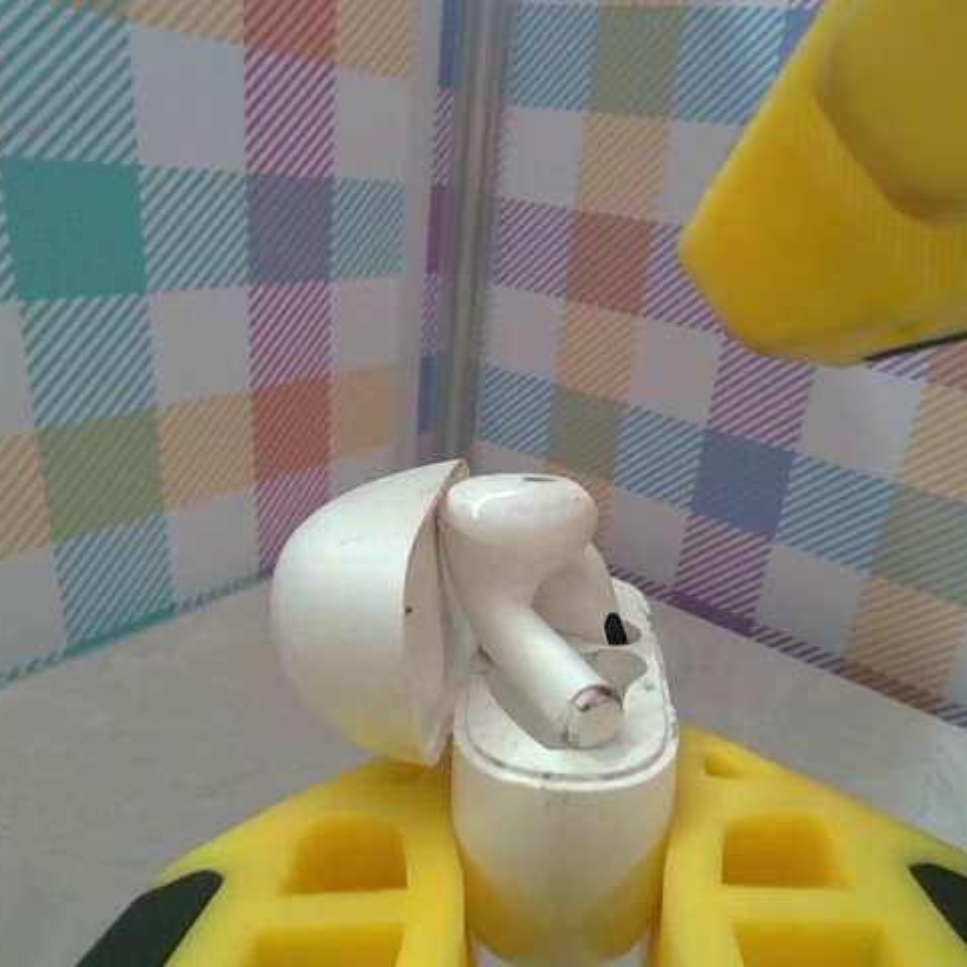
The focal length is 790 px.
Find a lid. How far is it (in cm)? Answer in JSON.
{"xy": [375, 643], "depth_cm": 6.1}
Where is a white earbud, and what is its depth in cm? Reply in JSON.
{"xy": [514, 528], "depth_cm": 7.5}
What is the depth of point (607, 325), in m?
0.79
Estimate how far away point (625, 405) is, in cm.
80.0
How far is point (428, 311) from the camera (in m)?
0.84
